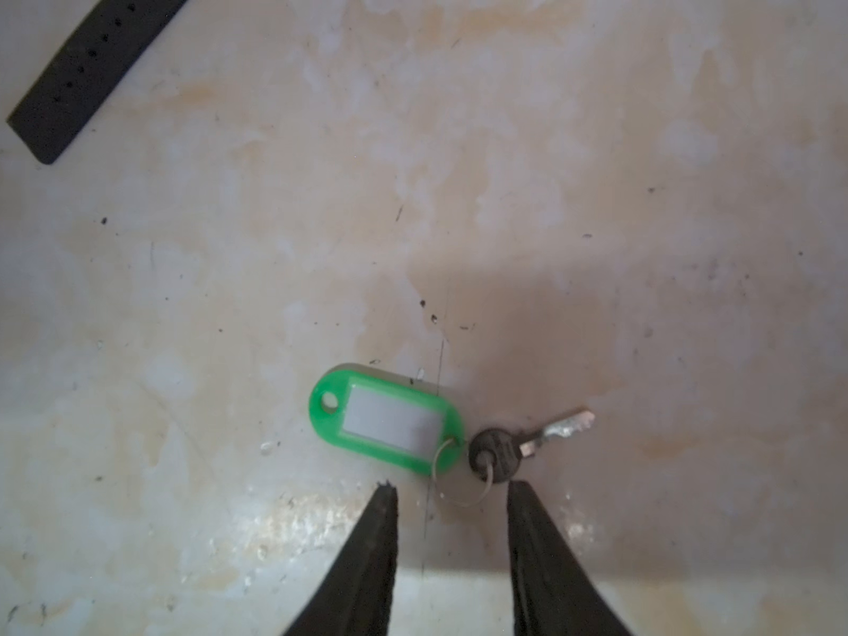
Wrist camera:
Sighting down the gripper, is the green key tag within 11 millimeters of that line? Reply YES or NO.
NO
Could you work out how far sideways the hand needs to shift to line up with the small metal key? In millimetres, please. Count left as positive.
-16
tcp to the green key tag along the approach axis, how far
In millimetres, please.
23
